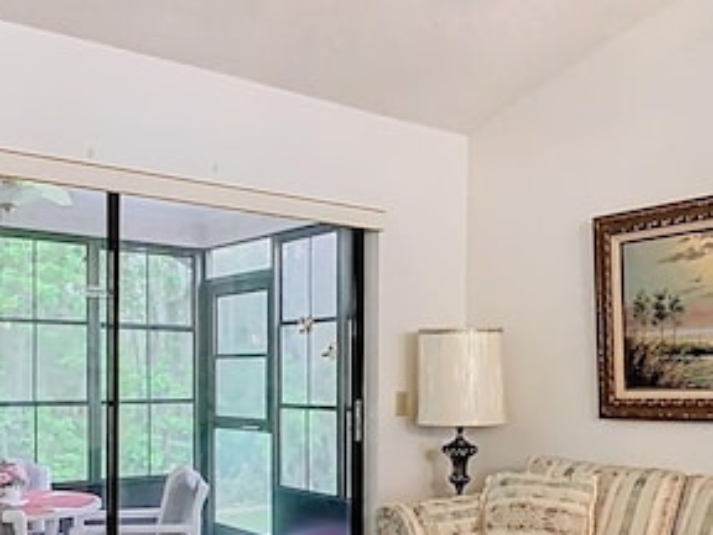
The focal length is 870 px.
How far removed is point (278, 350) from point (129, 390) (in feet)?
2.96

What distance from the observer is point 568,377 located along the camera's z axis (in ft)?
13.4

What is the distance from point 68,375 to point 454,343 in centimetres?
170

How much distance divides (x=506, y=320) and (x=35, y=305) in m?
2.22

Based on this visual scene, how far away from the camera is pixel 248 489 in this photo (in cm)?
435

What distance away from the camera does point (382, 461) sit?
13.9 ft

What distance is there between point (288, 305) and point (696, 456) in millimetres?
2055

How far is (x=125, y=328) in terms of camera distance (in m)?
3.72

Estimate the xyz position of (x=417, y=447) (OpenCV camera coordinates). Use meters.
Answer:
(0.31, 0.92, 4.37)

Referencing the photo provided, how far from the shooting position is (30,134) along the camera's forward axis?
3.38m

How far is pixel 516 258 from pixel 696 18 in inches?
52.1

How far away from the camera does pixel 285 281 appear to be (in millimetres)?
4386

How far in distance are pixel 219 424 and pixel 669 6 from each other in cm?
274

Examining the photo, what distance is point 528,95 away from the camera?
14.4ft

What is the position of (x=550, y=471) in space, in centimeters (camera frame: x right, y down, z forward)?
(83, 87, 362)

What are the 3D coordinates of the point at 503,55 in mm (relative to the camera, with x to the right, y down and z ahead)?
(665, -929, 4070)

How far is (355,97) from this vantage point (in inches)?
167

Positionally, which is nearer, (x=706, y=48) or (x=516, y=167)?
(x=706, y=48)

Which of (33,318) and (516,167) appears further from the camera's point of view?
(516,167)

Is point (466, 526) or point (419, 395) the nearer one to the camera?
point (466, 526)

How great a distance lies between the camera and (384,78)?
13.5ft
